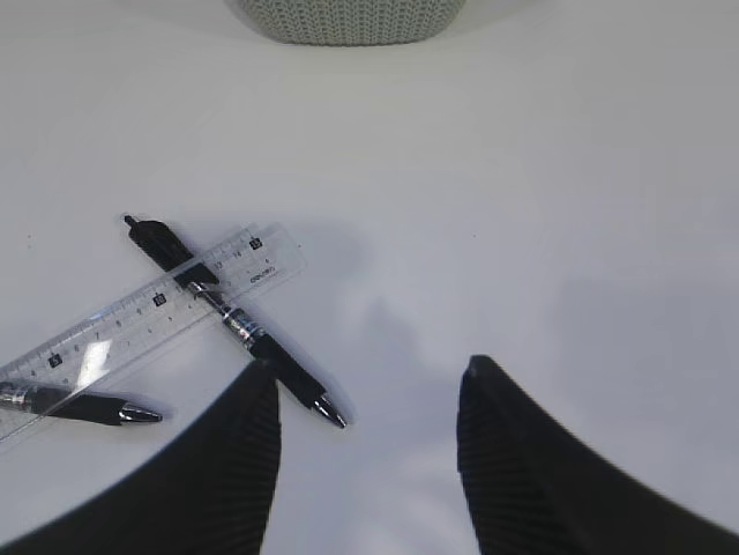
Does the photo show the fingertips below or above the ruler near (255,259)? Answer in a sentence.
In the photo, the fingertips are below the ruler near (255,259).
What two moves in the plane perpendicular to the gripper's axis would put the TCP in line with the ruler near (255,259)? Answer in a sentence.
In the gripper's own frame, pointing the fingers straight at the ruler near (255,259) calls for a shift of 5.0 centimeters to the left and 3.9 centimeters down.
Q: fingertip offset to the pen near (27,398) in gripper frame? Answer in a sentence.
Expressed in the hand's own frame, the displacement to the pen near (27,398) is 14.3 centimeters to the left, 8.2 centimeters down and 10.0 centimeters forward.
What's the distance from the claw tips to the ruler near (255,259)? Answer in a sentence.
Measured from the fingertips, the ruler near (255,259) is 15.7 centimeters away.
